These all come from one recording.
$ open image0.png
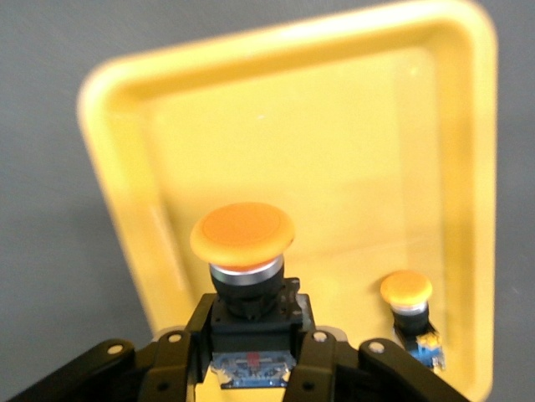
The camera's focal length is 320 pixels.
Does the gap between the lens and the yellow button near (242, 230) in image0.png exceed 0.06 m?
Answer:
yep
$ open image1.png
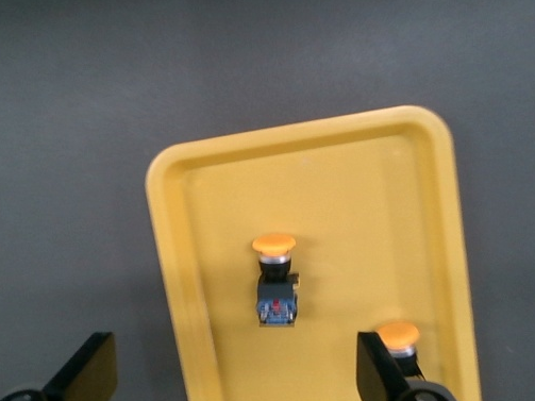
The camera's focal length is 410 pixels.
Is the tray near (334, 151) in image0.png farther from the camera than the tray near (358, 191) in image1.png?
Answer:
nope
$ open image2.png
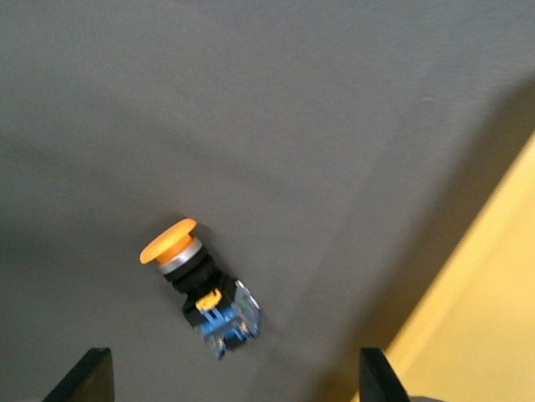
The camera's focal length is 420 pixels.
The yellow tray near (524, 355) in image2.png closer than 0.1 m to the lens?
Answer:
nope
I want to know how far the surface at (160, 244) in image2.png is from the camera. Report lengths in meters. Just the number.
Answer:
0.232
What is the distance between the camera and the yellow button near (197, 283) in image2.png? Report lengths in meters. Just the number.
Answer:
0.241
